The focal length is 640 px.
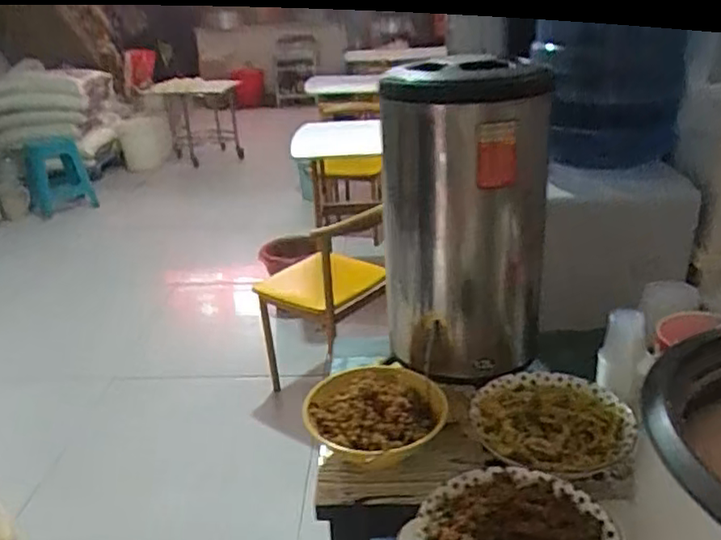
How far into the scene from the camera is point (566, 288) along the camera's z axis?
108.7 cm

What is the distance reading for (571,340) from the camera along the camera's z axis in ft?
3.604

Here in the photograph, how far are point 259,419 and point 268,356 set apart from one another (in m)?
0.223

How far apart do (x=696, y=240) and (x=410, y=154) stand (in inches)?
19.87

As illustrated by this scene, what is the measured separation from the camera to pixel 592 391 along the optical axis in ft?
2.754

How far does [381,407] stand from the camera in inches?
33.13

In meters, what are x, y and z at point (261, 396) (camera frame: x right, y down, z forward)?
(-0.354, 0.452, 2.291)

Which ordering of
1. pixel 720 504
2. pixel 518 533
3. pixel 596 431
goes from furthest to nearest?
pixel 596 431 > pixel 518 533 > pixel 720 504

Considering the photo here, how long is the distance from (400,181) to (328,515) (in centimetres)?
50.4

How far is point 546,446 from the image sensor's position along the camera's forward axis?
75.6 centimetres

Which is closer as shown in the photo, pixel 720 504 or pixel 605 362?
pixel 720 504

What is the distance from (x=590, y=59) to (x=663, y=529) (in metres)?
0.746

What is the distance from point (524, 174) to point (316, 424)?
413 mm

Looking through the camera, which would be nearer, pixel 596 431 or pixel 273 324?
pixel 596 431

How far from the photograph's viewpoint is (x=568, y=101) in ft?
2.791

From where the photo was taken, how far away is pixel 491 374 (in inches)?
34.26

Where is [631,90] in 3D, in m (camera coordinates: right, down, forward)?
(0.472, -0.313, 1.116)

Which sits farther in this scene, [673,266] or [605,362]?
[673,266]

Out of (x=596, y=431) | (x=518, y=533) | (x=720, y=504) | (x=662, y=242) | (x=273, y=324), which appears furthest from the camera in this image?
(x=273, y=324)

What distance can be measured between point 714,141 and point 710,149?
1.4 centimetres

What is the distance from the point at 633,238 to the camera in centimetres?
105.5

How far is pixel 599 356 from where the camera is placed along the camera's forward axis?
86.6cm

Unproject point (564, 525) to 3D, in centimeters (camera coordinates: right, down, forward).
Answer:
(20.0, 25.1, 62.9)
